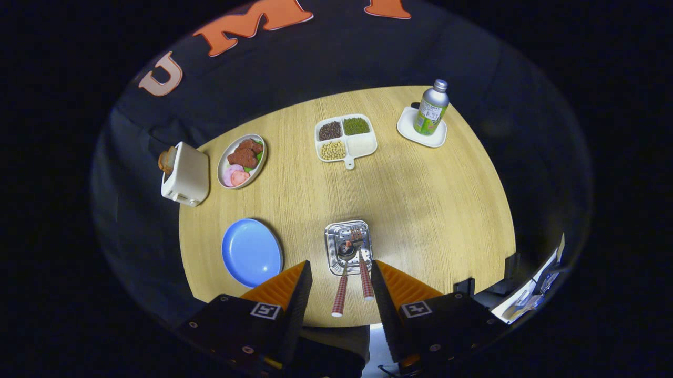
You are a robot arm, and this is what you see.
**Question:** Width across the white divided tray near [360, 143], please.
**Answer:** 0.155 meters

**Question:** What is the depth value of the small white plate near [433, 140]?
**Answer:** 0.379 meters

